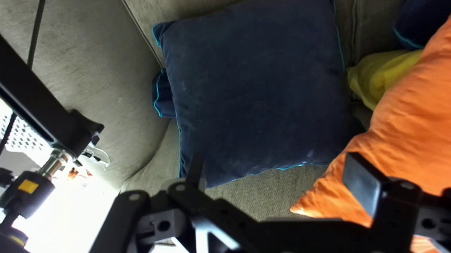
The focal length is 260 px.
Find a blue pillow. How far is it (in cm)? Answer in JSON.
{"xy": [252, 55], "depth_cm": 50.5}
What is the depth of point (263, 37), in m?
0.505
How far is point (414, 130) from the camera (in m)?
0.363
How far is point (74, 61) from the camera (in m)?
0.620
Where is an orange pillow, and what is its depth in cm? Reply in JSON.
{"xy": [404, 144], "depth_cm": 36.9}
